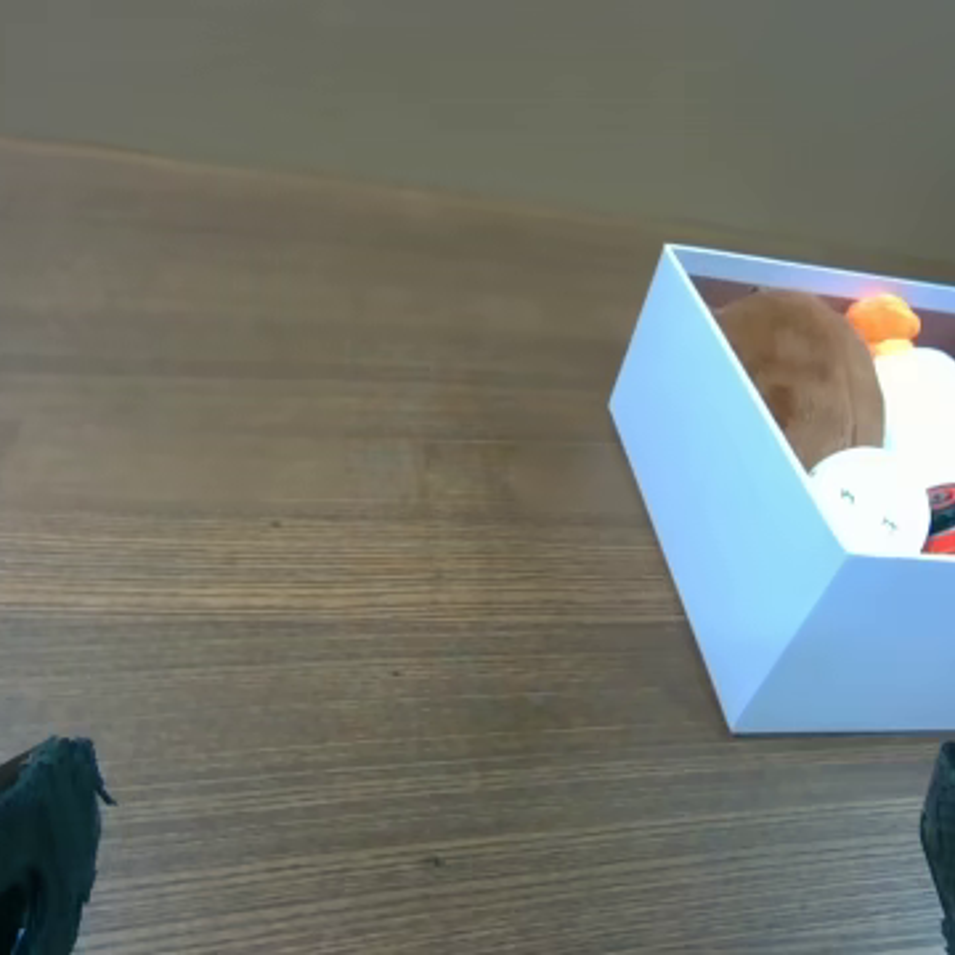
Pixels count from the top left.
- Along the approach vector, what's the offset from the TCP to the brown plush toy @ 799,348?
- ~25.5 cm.
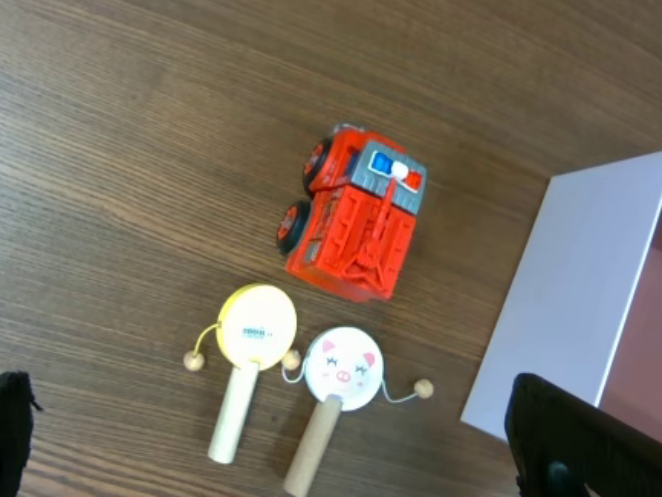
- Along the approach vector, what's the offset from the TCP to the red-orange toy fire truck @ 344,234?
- ~14.7 cm.
